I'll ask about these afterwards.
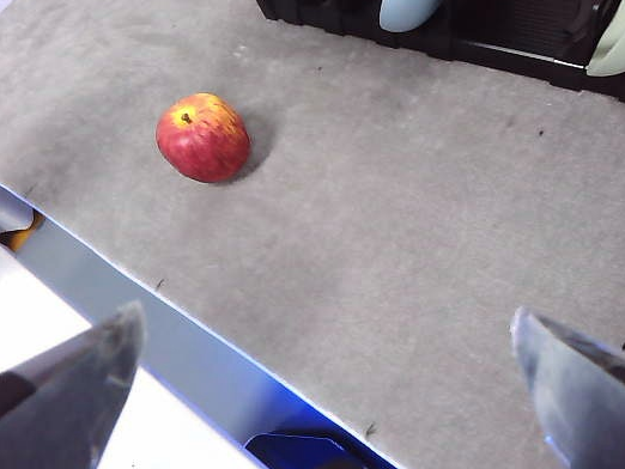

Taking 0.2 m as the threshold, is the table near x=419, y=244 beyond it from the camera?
Yes.
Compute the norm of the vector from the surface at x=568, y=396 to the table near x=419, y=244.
The surface at x=568, y=396 and the table near x=419, y=244 sit about 0.286 m from each other.
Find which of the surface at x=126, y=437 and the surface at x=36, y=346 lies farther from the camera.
Of the two, the surface at x=126, y=437 and the surface at x=36, y=346, the farther is the surface at x=36, y=346.
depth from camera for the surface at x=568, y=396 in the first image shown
The camera is separated from the surface at x=568, y=396 in the first image shown by 0.109 m.
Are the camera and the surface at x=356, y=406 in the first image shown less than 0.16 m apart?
No.
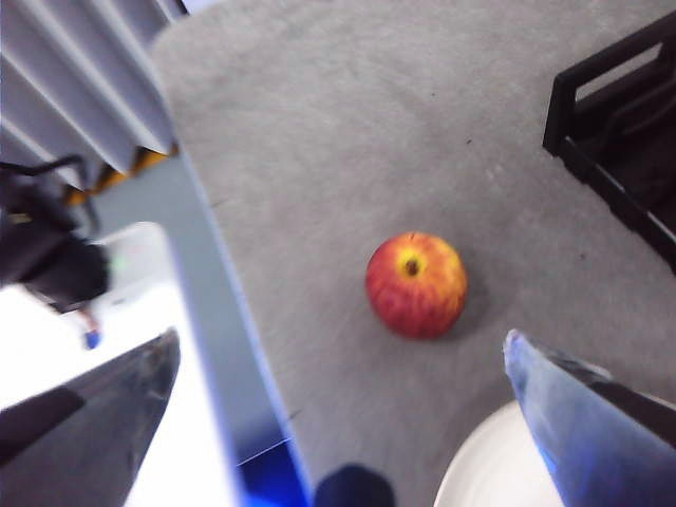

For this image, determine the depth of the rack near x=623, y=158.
In this image, the depth of the rack near x=623, y=158 is roughly 0.377 m.
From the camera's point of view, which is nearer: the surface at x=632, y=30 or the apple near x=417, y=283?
In the depth comparison of the surface at x=632, y=30 and the apple near x=417, y=283, the closer one is the apple near x=417, y=283.
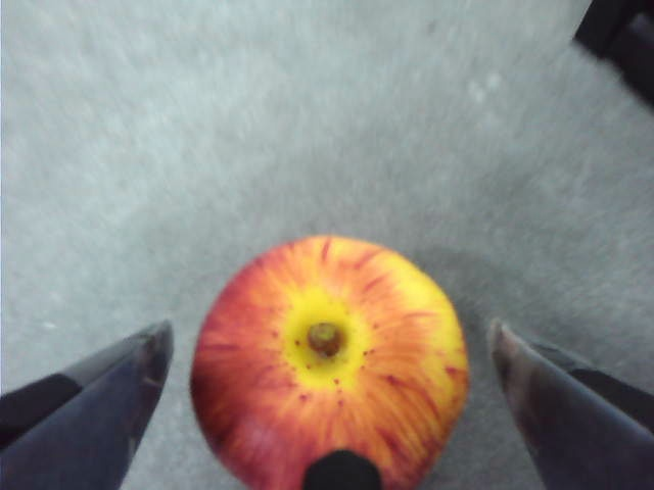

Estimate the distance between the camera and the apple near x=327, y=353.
The picture puts the apple near x=327, y=353 at a depth of 0.104 m.
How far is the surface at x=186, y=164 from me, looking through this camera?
The picture puts the surface at x=186, y=164 at a depth of 0.202 m.
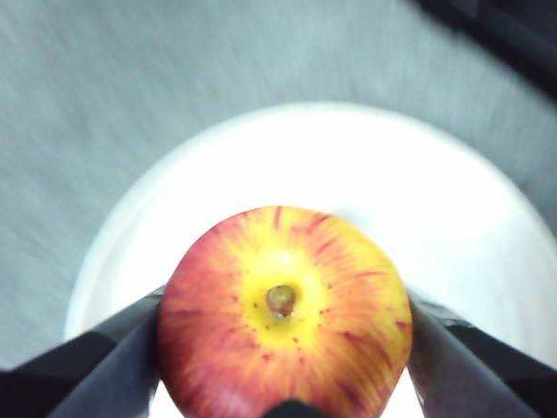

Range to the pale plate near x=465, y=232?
The pale plate near x=465, y=232 appears at a camera distance of 0.187 m.
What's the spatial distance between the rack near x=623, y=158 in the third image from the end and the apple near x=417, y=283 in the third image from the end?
Measured point to point, the rack near x=623, y=158 in the third image from the end and the apple near x=417, y=283 in the third image from the end are 0.206 m apart.
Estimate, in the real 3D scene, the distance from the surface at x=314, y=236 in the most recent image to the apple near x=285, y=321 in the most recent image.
The 3D distance between the surface at x=314, y=236 in the most recent image and the apple near x=285, y=321 in the most recent image comes to 0.022 m.
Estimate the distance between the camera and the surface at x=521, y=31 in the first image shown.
The surface at x=521, y=31 in the first image shown lies at roughly 0.439 m from the camera.
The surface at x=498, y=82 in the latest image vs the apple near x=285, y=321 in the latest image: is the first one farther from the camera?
Yes.
